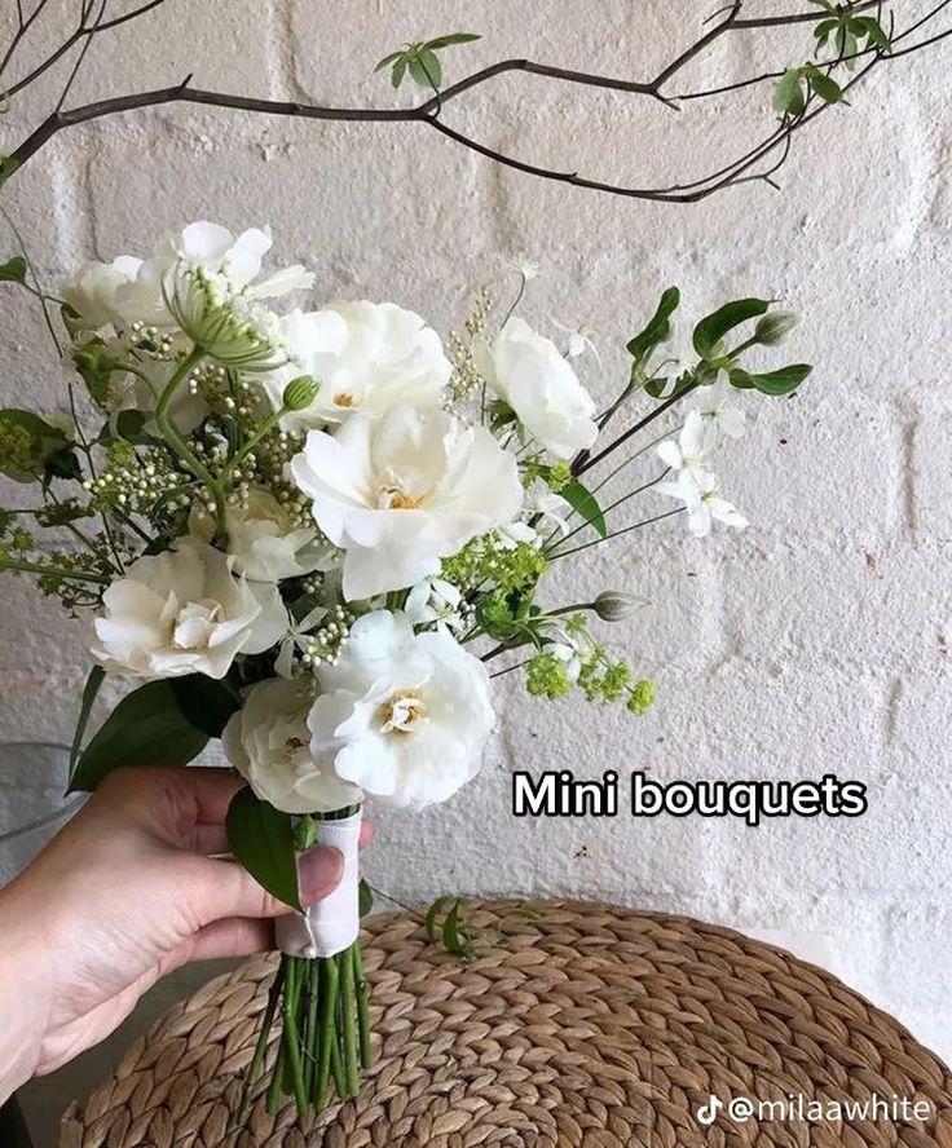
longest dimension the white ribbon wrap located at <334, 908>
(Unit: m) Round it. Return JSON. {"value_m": 0.06}
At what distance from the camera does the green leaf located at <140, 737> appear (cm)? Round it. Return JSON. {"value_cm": 64}
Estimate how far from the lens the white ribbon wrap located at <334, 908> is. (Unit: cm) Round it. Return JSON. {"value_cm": 63}
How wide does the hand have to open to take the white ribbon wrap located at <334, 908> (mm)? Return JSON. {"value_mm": 26}
